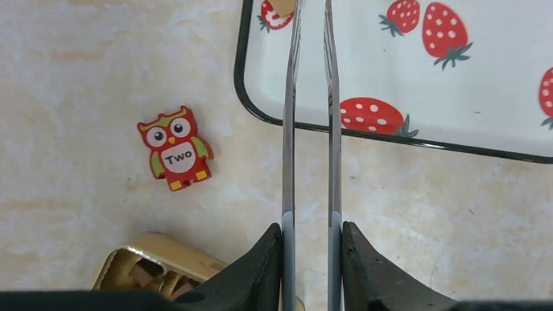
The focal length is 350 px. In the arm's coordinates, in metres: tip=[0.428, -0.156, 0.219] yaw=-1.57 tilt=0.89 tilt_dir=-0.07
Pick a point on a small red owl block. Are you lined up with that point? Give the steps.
Small red owl block: at (180, 151)
Where the gripper would land, going straight down: (297, 208)
Error right in the image ~ -0.107 m
Error up in the image ~ 0.053 m
Image right, in the arm's axes = (cos(yaw), sin(yaw)) = (cos(-1.57), sin(-1.57)) = (0.001, -1.000)
Image up, in the arm's axes = (-sin(yaw), cos(yaw)) = (1.000, 0.001)
Move = error right * image right + error up * image up = -0.107 * (0.001, -1.000) + 0.053 * (1.000, 0.001) = (0.053, 0.107) m
New position = tip + move = (0.428, -0.156) + (0.053, 0.107) = (0.481, -0.049) m
Length of the move = sqrt(0.053**2 + 0.107**2) = 0.119 m
Lined up (within 0.02 m)? 0.119 >= 0.02, so no
